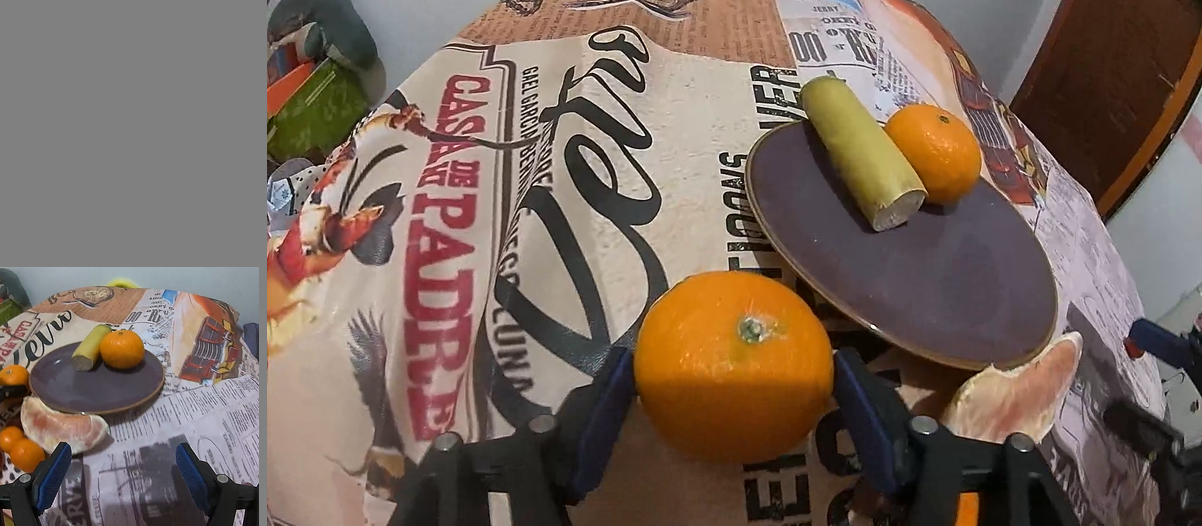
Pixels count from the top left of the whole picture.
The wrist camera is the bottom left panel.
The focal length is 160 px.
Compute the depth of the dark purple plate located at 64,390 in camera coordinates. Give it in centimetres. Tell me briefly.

20.8 centimeters, roughly.

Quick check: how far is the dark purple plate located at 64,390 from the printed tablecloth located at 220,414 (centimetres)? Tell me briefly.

20.6 centimeters

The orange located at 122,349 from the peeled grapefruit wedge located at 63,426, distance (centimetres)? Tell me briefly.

Around 13.1 centimeters, point to point.

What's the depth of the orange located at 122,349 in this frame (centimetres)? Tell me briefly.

Around 22.0 centimeters.

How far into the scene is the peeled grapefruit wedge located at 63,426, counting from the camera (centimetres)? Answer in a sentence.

I'd say 14.7 centimeters.

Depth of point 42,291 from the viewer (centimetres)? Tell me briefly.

Looks like 107.1 centimeters.

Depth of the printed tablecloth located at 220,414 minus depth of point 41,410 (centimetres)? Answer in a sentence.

I'd say 2.9 centimeters.

